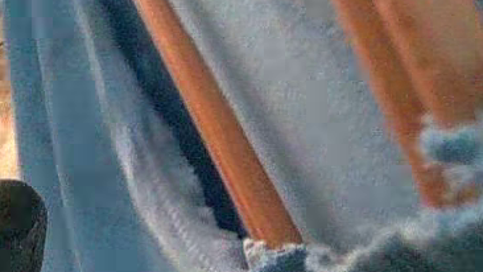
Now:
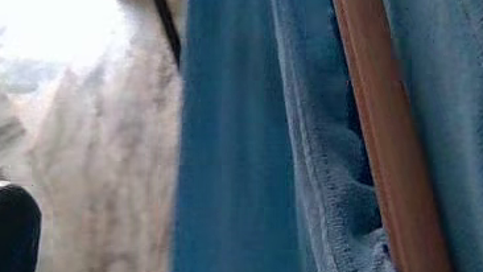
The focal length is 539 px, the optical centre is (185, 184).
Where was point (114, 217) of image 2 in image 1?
out of view
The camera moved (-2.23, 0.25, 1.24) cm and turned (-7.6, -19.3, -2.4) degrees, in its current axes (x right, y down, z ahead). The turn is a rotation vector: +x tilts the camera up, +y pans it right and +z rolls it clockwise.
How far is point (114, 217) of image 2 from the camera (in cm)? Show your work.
In image 1: out of view, so can't triangulate
Depth ≈ 94.4 cm
